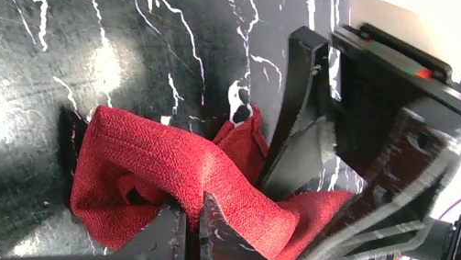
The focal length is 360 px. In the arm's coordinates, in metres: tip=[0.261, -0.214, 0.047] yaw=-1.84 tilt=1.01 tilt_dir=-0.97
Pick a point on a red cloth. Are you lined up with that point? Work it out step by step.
Red cloth: at (129, 152)
Spot straight below the gripper: (139, 184)
Offset right in the image ≈ -0.031 m
Offset up in the image ≈ 0.024 m
Image right, in the arm's axes = (cos(yaw), sin(yaw)) = (cos(-1.84), sin(-1.84)) = (-0.266, -0.964)
Image up, in the arm's axes = (-sin(yaw), cos(yaw)) = (0.964, -0.266)
Move = offset right · image right + offset up · image up = -0.031 · (-0.266, -0.964) + 0.024 · (0.964, -0.266) = (0.031, 0.023) m
Target = tip + move = (0.261, -0.214) + (0.031, 0.023) = (0.292, -0.191) m
Distance to move = √(0.031² + 0.023²) = 0.039 m
Lined up (within 0.02 m)? 0.039 ≥ 0.02, so no
